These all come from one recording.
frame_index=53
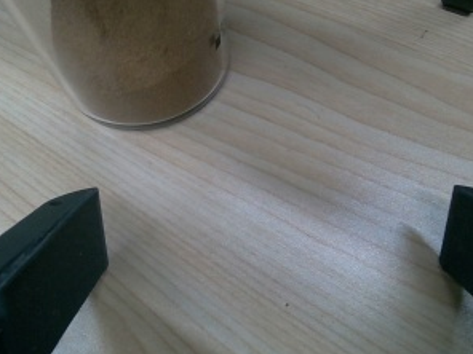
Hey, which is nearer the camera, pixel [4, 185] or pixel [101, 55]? pixel [101, 55]
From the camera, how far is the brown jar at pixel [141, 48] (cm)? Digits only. 9
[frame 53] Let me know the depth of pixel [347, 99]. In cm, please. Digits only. 12
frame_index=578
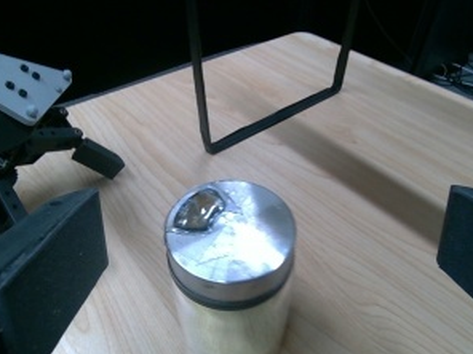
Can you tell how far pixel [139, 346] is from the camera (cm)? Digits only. 20
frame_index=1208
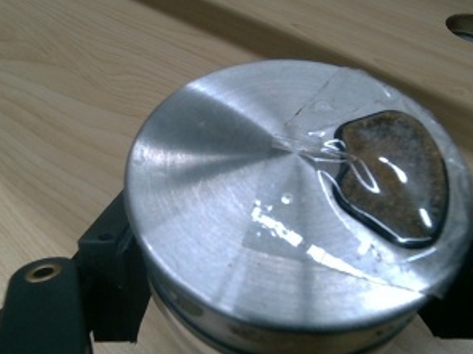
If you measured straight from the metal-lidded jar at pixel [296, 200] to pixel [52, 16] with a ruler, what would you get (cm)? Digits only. 29
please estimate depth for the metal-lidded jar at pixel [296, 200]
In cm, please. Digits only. 7
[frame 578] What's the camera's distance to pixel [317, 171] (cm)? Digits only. 30
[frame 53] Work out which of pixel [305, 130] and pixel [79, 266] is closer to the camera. pixel [79, 266]
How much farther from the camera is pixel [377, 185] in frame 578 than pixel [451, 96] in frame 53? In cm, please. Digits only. 16
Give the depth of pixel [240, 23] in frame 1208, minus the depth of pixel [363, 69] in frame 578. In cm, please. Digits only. -16
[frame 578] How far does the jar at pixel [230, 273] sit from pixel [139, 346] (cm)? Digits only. 11
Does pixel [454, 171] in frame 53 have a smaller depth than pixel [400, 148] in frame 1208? No
